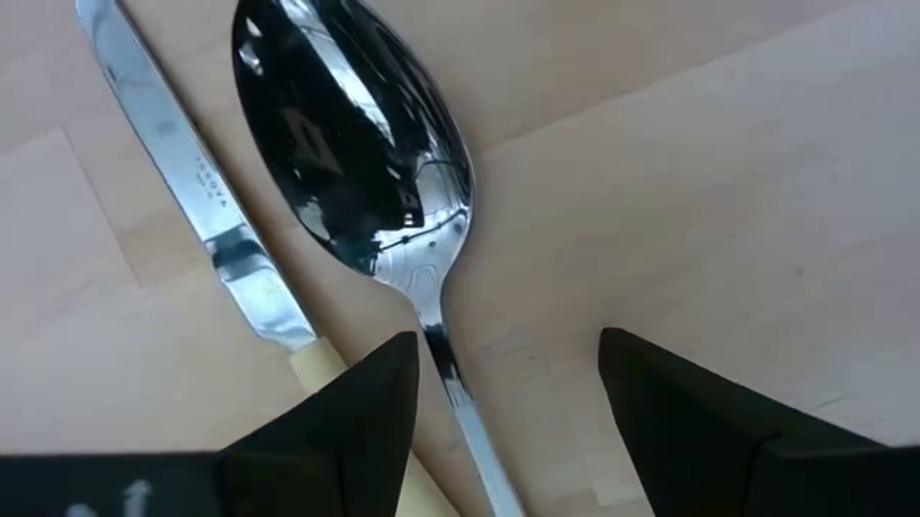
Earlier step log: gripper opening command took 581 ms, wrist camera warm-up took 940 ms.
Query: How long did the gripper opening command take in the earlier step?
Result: 581 ms
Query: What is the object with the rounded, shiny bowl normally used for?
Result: Scooping and eating food
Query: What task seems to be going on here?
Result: The gripper seems to be lining up to pick up a piece of cutlery from the wooden surface.
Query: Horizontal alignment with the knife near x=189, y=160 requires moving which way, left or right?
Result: Left, no doubt.
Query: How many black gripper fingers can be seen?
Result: Two black gripper fingers can be seen.
